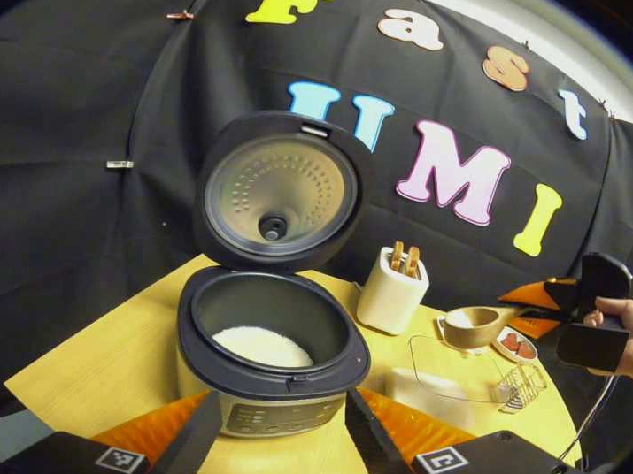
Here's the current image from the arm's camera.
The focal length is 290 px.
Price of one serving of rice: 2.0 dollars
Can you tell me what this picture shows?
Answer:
An open rice cooker sits on a wooden table with a toaster and other kitchen items, in front of a black cloth decorated with colourful letters, while grippers reach in from the edges.
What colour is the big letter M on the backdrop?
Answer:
White with a pink edge.
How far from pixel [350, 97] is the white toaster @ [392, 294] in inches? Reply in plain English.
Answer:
It's about 27.2 inches.
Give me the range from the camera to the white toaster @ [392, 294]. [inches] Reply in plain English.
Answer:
Somewhere near 23.5 inches.
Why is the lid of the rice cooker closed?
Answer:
It isn't; the lid is open.
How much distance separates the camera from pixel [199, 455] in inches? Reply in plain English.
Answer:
Around 3.1 inches.
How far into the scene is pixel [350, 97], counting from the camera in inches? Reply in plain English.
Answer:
The camera is 31.9 inches from pixel [350, 97].
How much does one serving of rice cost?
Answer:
2.0 dollars
